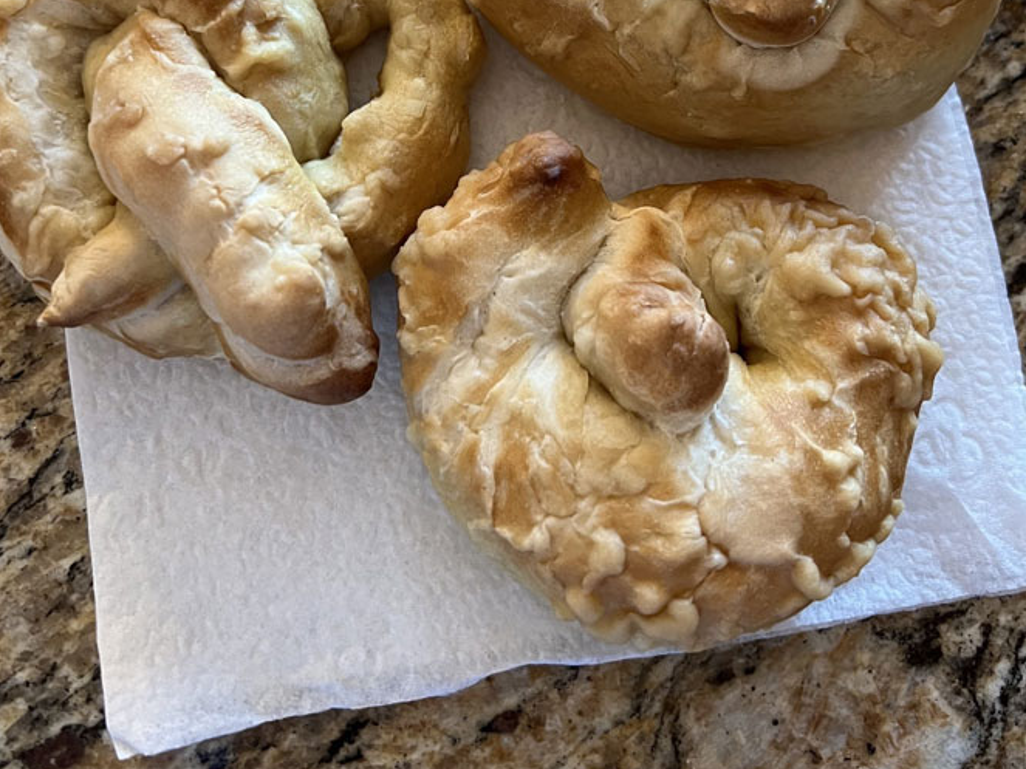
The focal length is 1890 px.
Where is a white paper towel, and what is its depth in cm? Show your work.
Pixel: (348, 500)
Edge pixels: (85, 485), (1006, 299)
Size in the image = √((1006 - 85)² + (485 - 299)²) = 940 px
Physical size ≈ 18.1 cm
Distance from the camera = focal length · physical size / size in the image = 1890 · 18.1 / 940 = 36.4 cm
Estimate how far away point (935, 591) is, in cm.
36.6
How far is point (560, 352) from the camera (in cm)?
34.3
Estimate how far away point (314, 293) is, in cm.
33.4
